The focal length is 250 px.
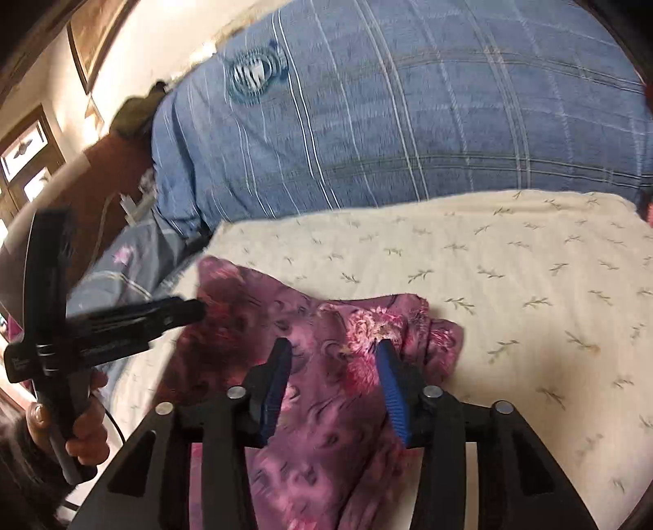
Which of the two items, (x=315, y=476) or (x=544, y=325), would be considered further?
(x=544, y=325)

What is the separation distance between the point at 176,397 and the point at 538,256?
357 millimetres

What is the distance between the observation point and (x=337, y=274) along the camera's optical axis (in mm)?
270

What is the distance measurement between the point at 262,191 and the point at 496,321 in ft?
1.411

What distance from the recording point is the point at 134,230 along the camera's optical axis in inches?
21.82

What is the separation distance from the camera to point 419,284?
0.716 feet

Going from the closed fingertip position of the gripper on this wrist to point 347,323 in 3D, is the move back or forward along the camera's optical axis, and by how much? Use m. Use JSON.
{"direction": "forward", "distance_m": 0.040}

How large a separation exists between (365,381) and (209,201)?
54.9 centimetres

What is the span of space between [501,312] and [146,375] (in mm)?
426

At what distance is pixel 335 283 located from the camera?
260mm

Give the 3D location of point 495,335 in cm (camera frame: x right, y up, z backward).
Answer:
(12.0, -4.4, -15.2)

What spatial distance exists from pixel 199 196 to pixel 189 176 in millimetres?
65

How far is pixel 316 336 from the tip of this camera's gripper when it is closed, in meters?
0.038

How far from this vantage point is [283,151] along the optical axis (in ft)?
1.264

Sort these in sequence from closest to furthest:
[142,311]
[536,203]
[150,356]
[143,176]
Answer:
[142,311] < [536,203] < [150,356] < [143,176]

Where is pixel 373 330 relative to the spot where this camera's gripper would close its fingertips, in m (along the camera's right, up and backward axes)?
(0.026, 0.001, -0.032)

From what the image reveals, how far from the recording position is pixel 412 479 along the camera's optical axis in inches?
4.22

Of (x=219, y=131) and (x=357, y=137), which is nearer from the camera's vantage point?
(x=357, y=137)

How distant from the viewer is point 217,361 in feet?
0.614

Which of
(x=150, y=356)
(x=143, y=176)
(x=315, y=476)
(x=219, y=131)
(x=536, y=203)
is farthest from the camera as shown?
(x=143, y=176)

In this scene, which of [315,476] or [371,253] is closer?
[315,476]

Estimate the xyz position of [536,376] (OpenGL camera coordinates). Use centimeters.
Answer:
(13.7, -6.7, -11.7)

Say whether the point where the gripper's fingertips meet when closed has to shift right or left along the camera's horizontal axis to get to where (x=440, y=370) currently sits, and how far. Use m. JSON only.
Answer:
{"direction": "right", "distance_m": 0.071}

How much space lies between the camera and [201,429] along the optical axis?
0.203 feet

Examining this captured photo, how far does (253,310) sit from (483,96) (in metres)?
0.367

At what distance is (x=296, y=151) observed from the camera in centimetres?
37.5

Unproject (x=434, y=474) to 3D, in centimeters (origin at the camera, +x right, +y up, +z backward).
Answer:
(2.5, -4.8, -4.2)
